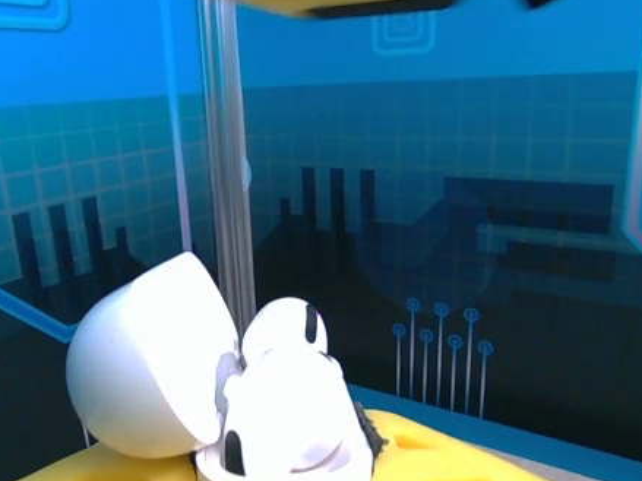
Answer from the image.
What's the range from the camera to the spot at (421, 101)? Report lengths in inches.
About 26.1 in
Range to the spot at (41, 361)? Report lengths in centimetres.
About 59.6 cm
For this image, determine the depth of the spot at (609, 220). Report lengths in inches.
About 23.5 in
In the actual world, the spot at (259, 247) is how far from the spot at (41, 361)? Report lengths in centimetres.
About 34.3 cm
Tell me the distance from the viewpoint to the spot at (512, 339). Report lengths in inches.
About 26.8 in
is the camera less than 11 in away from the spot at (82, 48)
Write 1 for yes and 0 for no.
0
